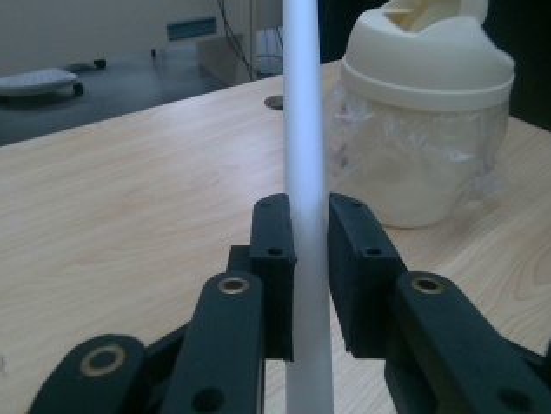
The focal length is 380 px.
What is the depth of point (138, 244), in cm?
33.2
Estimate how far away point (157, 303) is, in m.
0.29
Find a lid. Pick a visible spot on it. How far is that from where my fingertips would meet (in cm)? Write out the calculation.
Where the fingertips would meet: at (300, 230), depth: about 11.4 cm
Lid: at (424, 61), depth: about 25.6 cm
Forward = object depth - fingertip depth = 25.6 - 11.4 = 14.2 cm
Right of the fingertips: about 9.7 cm
Down from the fingertips: about -10.5 cm
Distance = sqrt(forward^2 + right^2 + down^2) = sqrt(14.2^2 + 9.7^2 + (-10.5)^2) = 20.1 cm
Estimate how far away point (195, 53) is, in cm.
224.2
